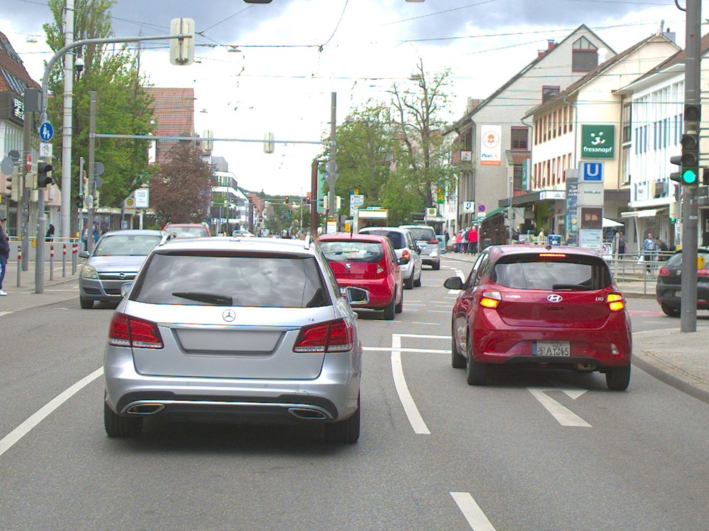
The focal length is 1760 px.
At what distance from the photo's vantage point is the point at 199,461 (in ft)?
38.1

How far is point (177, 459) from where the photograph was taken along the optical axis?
11586 millimetres

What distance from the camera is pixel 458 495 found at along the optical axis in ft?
34.5

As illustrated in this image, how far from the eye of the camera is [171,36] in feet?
124

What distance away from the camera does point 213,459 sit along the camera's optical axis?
38.3 ft

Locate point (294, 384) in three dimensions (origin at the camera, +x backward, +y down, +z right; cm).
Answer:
(-1140, 77, -39)

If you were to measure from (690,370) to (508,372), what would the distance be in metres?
3.25

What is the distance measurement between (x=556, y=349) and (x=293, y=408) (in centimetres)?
678

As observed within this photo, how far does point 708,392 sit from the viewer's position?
58.8 feet

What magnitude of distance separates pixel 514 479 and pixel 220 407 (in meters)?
1.95

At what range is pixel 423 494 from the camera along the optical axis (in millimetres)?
10509

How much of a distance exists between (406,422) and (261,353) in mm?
3281

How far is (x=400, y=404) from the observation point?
15.8 metres

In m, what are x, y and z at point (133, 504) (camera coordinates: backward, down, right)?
(-9.76, 1.32, -1.23)

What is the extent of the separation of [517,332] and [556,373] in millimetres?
581

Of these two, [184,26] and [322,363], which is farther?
[184,26]

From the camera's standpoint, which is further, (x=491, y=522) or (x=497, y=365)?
(x=497, y=365)

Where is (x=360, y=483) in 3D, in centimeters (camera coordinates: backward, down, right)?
(-1089, 134, 4)

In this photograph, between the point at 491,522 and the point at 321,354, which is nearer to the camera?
the point at 491,522

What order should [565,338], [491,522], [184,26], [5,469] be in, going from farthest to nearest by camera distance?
[184,26] > [565,338] > [5,469] > [491,522]

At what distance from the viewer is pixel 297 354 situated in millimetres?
11412

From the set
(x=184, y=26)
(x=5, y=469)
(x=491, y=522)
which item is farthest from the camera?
(x=184, y=26)

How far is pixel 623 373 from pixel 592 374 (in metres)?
0.41
